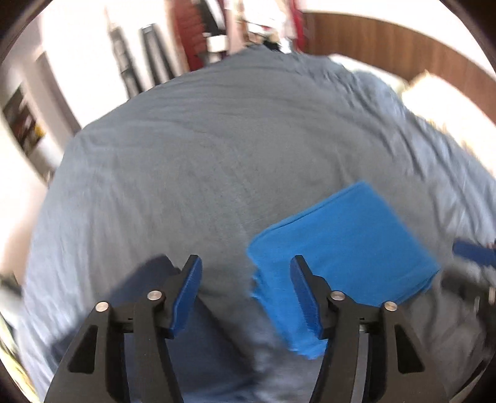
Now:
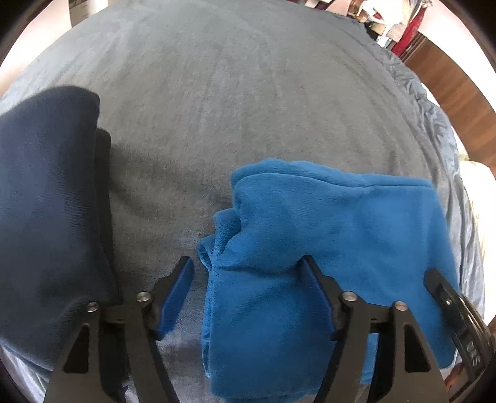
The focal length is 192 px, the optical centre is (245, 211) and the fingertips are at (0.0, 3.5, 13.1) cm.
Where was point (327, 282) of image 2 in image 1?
[315, 281]
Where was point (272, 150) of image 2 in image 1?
[262, 226]
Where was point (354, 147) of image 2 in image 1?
[309, 184]
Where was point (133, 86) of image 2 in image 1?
[165, 232]
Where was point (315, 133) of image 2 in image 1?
[281, 197]
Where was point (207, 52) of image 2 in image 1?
[188, 182]
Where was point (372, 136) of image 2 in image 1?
[317, 163]
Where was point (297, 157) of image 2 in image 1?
[278, 220]
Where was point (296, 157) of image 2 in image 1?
[277, 220]
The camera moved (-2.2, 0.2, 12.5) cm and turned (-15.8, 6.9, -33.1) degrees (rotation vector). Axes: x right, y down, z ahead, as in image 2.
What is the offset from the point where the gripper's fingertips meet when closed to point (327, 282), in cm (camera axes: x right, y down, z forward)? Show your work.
Same point in image 1: (315, 281)
Lens distortion: noticeable, but triangulation still works here
With the camera's turn undone = (315, 281) rotated by (15.8, -6.9, 33.1) degrees = (256, 244)
Parallax in x = 256 - 327 = -71 px
Pixels from centre = 256 - 245 = 11 px
Depth = (focal length × move right - pixels from centre × move ahead) / parallax = (192 × (-2.2) - 11 × 12.5) / (-71) = (-422.4 - 137.5) / (-71) = -559.9 / (-71) = 7.9 cm
Right of the camera ≈ 3.8 cm
Down from the camera ≈ 3.3 cm
Offset = (right, down, depth) - fingertips = (3.8, 3.3, 7.9) - (0.0, 3.5, 13.1) = (3.8, -0.2, -5.2) cm
Between the fingers? maybe
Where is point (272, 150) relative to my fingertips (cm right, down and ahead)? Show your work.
Same point in image 1: (262, 226)
Lens distortion: too large to triangulate
Depth by eye ≈ 15.3 cm
Right of the camera ≈ 2.2 cm
Down from the camera ≈ -5.1 cm
Offset = (right, down, depth) - fingertips = (2.2, -5.1, 15.3) - (0.0, 3.5, 13.1) = (2.2, -8.6, 2.2) cm
Between the fingers? no
